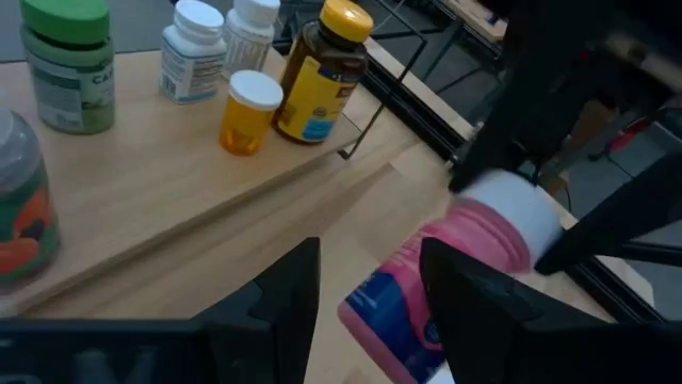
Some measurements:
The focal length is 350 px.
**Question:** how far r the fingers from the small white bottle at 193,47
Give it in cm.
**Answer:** 27.4

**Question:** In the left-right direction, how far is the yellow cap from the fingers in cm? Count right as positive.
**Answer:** -1.0

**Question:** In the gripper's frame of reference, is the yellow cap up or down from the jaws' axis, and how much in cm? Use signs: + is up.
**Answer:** 9.7

